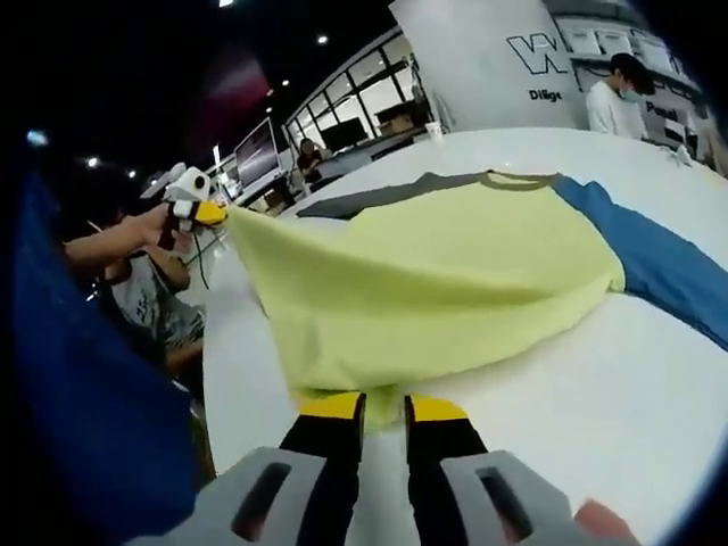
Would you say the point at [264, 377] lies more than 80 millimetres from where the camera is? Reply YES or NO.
YES

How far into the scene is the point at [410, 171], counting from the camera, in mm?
558 millimetres

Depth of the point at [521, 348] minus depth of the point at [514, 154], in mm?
-310 millimetres

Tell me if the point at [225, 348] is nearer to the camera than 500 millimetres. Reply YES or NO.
YES

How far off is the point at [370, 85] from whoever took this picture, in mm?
3223 millimetres

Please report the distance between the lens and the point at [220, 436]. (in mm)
137 millimetres

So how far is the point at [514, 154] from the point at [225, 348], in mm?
649 millimetres

